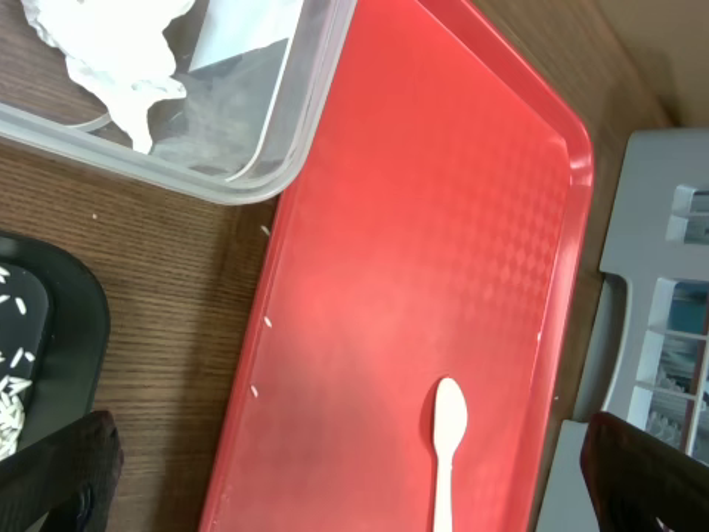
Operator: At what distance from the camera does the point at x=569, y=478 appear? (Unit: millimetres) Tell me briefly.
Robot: In this image, the depth of the point at x=569, y=478 is roughly 434 mm.
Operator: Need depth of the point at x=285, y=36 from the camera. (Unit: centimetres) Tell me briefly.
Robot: Along the camera's viewing axis, the point at x=285, y=36 is 13.2 cm out.
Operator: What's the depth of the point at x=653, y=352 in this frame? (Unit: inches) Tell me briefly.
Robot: The point at x=653, y=352 appears at a camera distance of 16.9 in.
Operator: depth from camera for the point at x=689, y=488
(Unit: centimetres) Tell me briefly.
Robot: The z-distance from the camera to the point at x=689, y=488 is 6.6 cm.
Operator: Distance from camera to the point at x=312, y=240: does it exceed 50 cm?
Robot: no
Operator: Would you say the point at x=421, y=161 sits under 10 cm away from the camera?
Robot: no
